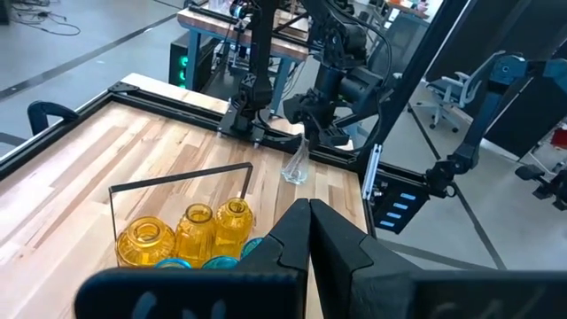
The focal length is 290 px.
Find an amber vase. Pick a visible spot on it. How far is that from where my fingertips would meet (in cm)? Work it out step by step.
Where the fingertips would meet: at (311, 211), depth ~ 11.0 cm
Amber vase: at (196, 226), depth ~ 38.6 cm
Forward = object depth - fingertip depth = 38.6 - 11.0 = 27.6 cm
Right of the fingertips ~ -13.0 cm
Down from the fingertips ~ 6.8 cm
Distance = sqrt(forward**2 + right**2 + down**2) = sqrt(27.6**2 + (-13.0)**2 + 6.8**2) = 31.3 cm
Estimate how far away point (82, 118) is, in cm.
68.7
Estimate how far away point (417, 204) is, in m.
0.899
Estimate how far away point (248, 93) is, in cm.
74.0
